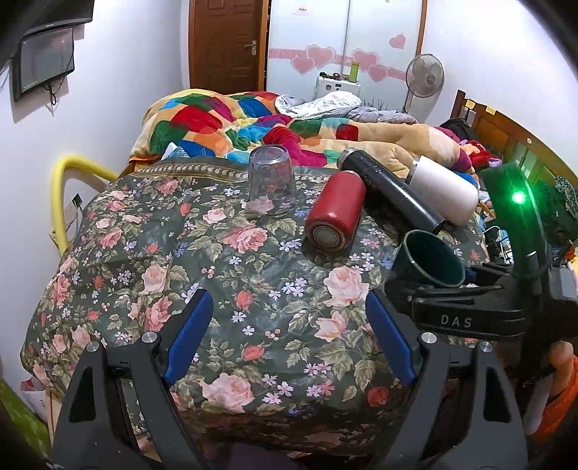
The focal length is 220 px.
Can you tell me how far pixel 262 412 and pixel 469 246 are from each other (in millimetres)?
397

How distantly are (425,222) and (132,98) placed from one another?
6.399 ft

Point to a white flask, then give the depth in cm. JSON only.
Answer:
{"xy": [442, 188], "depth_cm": 29.6}

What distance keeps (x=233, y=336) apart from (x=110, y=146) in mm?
1564

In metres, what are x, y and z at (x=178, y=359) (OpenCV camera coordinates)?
(-0.041, 0.047, 0.065)

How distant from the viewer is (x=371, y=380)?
17.2 centimetres

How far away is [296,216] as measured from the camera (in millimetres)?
317

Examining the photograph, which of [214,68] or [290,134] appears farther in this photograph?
[214,68]

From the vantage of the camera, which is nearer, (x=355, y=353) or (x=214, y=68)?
(x=355, y=353)

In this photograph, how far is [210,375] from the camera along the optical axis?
0.168 m

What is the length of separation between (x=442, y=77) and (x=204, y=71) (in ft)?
8.189

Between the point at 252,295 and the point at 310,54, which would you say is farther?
the point at 310,54

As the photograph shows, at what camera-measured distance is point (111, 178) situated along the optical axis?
0.991 meters

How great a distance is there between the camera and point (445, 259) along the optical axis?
176 mm

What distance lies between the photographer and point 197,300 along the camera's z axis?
0.318 feet

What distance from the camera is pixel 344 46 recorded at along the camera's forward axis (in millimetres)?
1446

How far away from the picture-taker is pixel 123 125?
1.135 m

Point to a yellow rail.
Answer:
(61,188)

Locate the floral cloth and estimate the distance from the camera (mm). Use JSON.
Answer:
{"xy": [223, 275], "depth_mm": 249}

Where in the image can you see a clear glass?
(270, 180)

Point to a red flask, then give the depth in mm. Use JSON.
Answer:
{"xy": [336, 213], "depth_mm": 242}

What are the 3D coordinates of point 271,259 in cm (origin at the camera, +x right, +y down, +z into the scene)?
(-2.2, 3.1, 26.5)

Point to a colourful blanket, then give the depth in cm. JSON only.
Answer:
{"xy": [231, 119], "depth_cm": 73.0}
